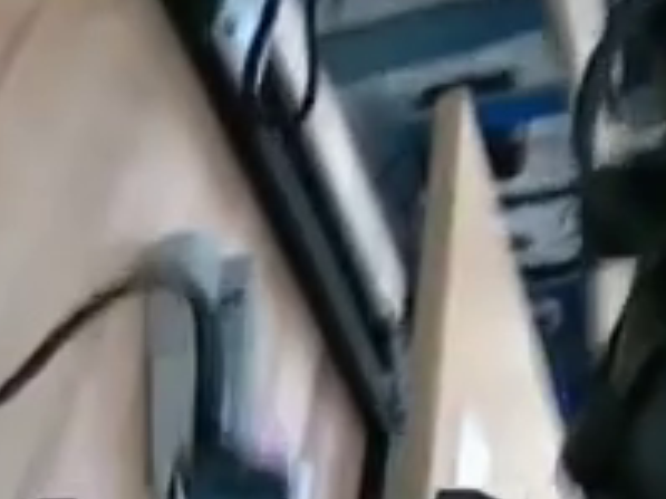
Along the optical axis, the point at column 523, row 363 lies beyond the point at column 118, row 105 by 70.3 cm.
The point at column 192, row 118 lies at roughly 54.9 cm from the camera.
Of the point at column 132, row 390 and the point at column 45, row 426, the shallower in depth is the point at column 45, row 426.
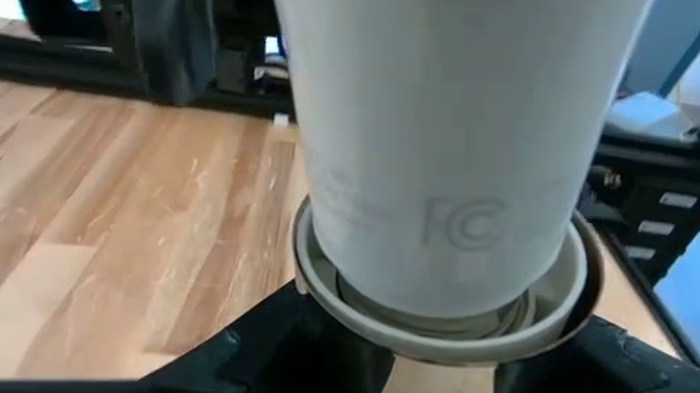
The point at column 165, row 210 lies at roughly 36.7 cm from the camera.
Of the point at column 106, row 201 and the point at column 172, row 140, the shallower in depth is the point at column 106, row 201.
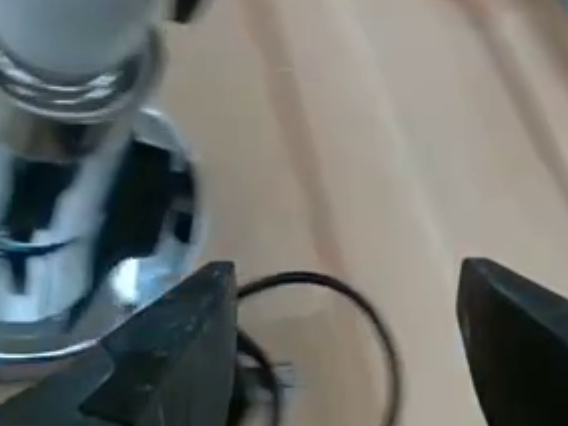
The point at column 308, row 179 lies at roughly 22.8 cm from the camera.
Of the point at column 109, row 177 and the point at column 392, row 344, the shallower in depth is the point at column 109, row 177.
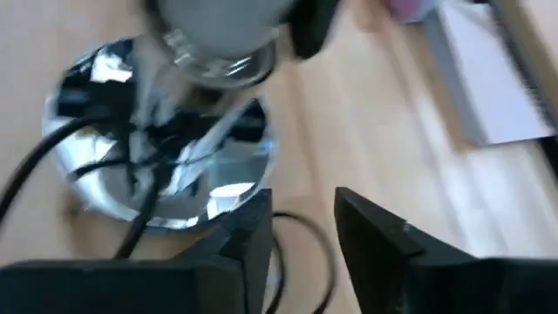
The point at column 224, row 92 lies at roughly 8.2 cm from the camera.
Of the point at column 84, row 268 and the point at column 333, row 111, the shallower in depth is the point at column 84, row 268.
